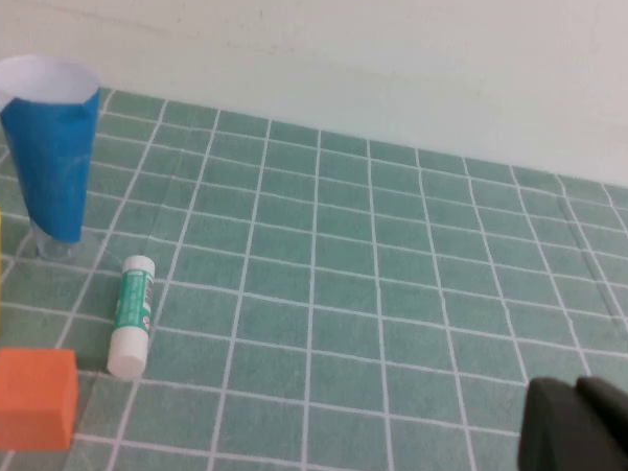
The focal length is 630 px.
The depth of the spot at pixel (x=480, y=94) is 59 cm.
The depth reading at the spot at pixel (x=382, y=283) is 46 cm.
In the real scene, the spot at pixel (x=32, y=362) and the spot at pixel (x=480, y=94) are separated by 45 cm, point to point.
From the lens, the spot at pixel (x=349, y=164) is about 57 cm away.
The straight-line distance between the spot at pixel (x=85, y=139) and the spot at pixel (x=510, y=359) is 30 cm.
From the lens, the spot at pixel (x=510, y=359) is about 42 cm away.
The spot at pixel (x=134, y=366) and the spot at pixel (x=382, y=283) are 19 cm apart.
